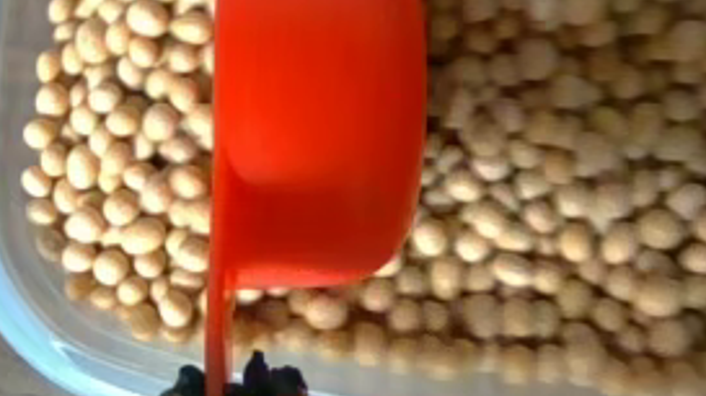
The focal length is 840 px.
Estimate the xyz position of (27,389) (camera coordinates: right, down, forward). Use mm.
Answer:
(-91, 54, 226)

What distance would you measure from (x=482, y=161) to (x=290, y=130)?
5.8 centimetres

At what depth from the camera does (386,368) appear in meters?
0.152

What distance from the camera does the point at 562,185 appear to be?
15.7 cm

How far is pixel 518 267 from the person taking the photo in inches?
6.16

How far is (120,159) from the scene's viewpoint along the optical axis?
0.496 ft

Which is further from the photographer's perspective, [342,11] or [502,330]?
[502,330]

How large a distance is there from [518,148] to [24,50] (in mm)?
92

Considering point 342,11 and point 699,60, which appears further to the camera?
point 699,60

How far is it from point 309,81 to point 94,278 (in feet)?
0.228

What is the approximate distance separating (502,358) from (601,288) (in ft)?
0.072

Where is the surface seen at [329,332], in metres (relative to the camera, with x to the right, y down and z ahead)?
(-0.005, 0.024, 0.154)

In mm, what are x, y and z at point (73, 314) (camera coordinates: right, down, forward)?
(-51, 21, 149)

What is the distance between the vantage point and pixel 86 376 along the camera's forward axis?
0.141m

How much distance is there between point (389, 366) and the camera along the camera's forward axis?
152mm

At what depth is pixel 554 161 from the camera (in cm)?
15.4

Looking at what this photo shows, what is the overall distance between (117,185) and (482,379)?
73 mm

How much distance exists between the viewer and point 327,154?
108mm

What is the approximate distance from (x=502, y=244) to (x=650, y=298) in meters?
0.025

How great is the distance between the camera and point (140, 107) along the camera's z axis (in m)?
0.152
